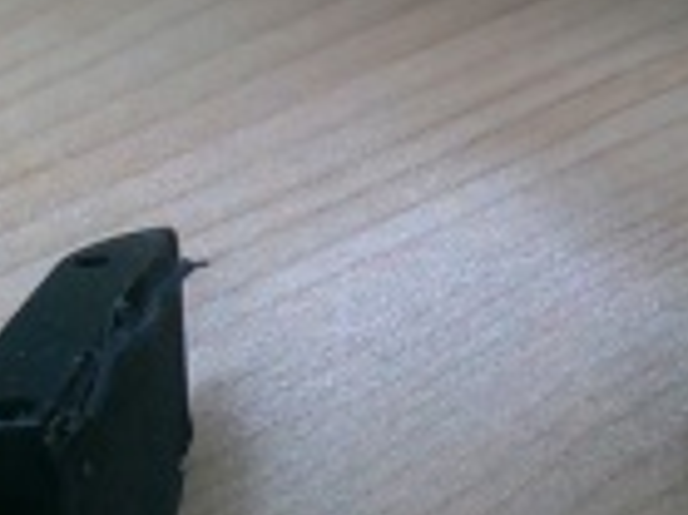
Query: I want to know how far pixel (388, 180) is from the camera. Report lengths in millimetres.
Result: 125 millimetres
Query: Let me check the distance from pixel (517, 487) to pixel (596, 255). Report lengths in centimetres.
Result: 2.9 centimetres
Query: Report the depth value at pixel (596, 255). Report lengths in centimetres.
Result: 11.9 centimetres
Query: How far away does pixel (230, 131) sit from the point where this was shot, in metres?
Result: 0.129 metres
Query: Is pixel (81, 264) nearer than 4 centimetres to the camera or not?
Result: nope
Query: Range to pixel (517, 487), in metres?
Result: 0.106 metres
